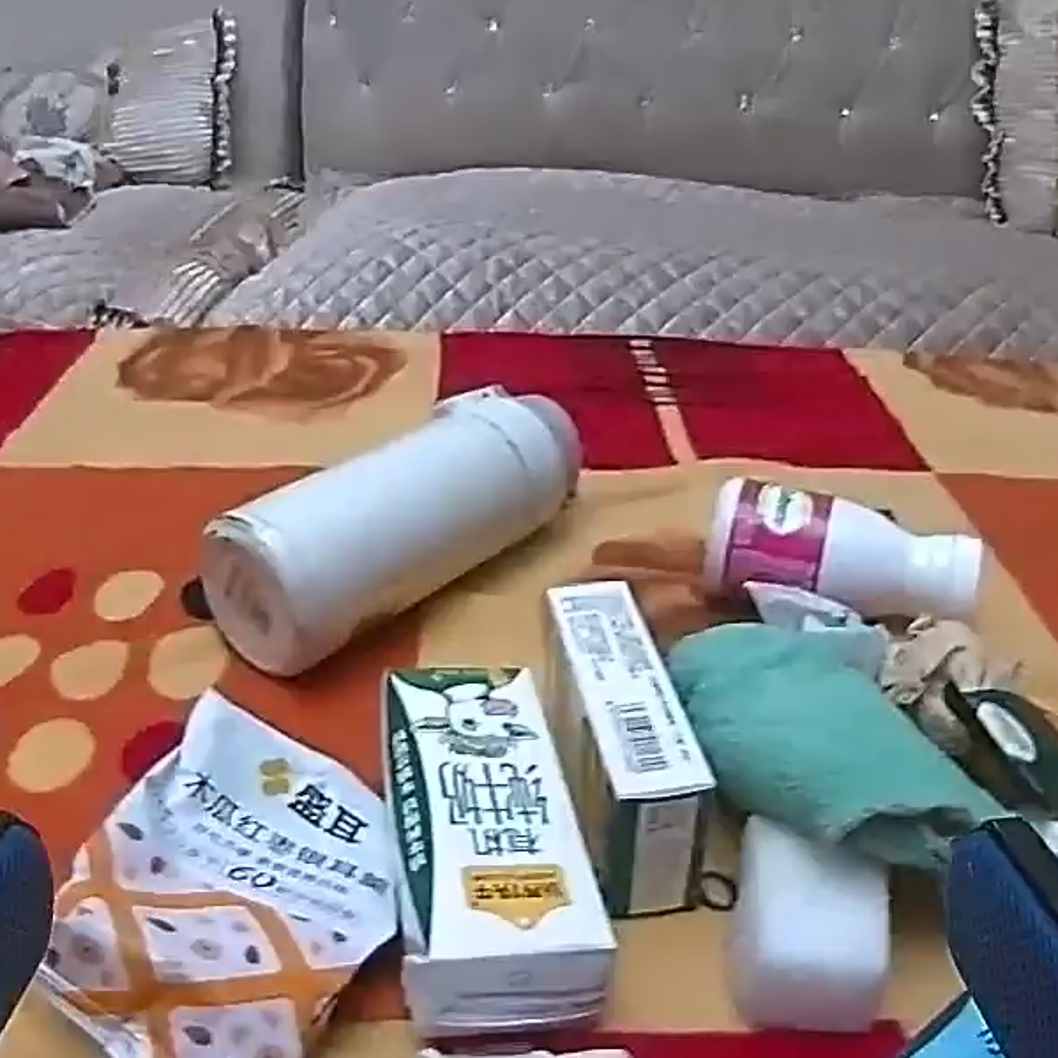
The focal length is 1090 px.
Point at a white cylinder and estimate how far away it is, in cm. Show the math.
Pixel: (341, 548)
Opposite edges: (360, 456), (430, 595)
Apparent size = sqrt((430 - 360)**2 + (595 - 456)**2) = 156 px
True size ~ 5.9 cm
Depth = focal length * true size / apparent size = 1090 * 5.9 / 156 = 41.2 cm
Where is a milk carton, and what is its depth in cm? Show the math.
Pixel: (498, 898)
Opposite edges: (399, 857), (584, 841)
Apparent size = sqrt((584 - 399)**2 + (857 - 841)**2) = 186 px
True size ~ 4.8 cm
Depth = focal length * true size / apparent size = 1090 * 4.8 / 186 = 28.1 cm
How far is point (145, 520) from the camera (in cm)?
50.6
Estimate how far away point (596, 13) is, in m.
1.551
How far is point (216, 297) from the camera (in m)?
1.317
